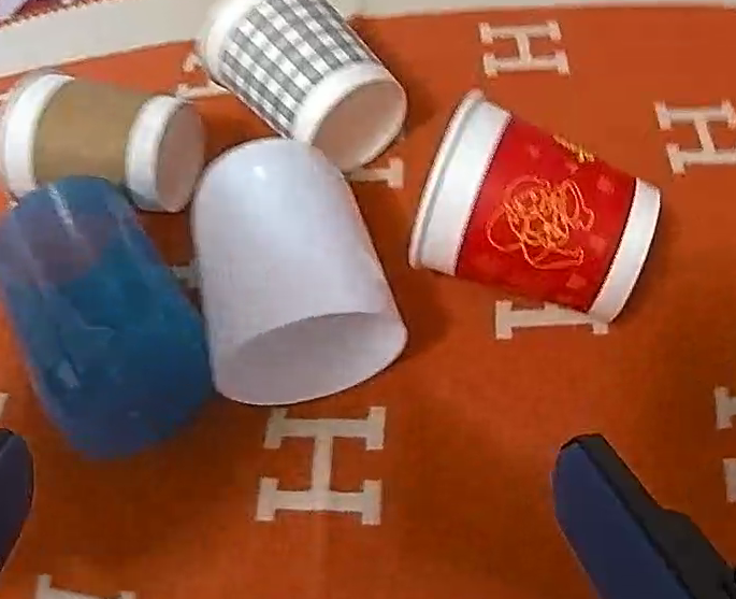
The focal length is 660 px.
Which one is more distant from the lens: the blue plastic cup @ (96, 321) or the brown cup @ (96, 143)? The brown cup.
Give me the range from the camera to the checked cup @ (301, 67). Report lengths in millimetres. 266 millimetres.
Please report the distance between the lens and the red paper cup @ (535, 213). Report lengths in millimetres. 215 millimetres.
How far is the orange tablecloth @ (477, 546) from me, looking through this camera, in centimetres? 22 centimetres.
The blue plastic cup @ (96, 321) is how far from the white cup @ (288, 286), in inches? 3 inches.
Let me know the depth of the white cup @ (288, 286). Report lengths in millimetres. 212 millimetres.
